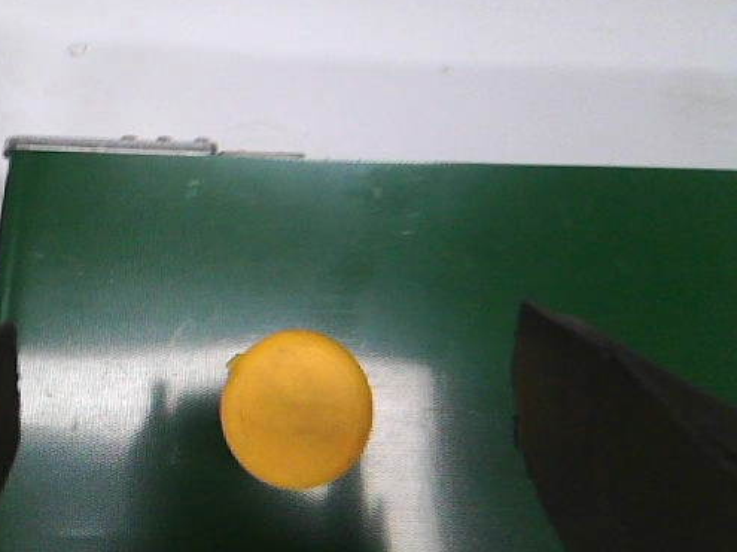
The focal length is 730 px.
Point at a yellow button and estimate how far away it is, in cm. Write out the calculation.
Pixel: (298, 395)
Edge pixels: (296, 329), (296, 488)
Apparent size = 488 − 329 = 159 px
Real size ≈ 3.3 cm
Depth = focal length × real size ÷ apparent size = 730 × 3.3 ÷ 159 = 15.2 cm
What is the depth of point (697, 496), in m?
0.069
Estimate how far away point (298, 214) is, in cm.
26.5
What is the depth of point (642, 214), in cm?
26.8
